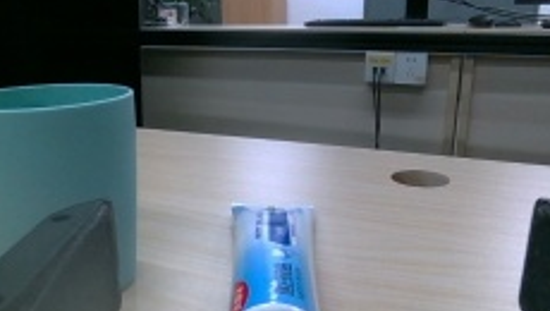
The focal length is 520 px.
- From the camera's point of view, is point (187, 34) more than 3.6 m away? (yes/no)
- no
- Please determine how far apart point (352, 75) and point (457, 254) are.
- They're about 1.24 m apart.
- what is distance between point (187, 34) and point (218, 75)
- I get 0.16 m.
- is point (402, 87) more distant from the lens than point (457, 254)
(yes/no)
- yes
- What's the distance from my viewpoint to point (352, 75)?
- 1.50 m from the camera.
- what depth is point (197, 271) at
- The depth is 0.29 m.
- Say the depth of point (218, 75).
- Point (218, 75) sits about 1.66 m away.
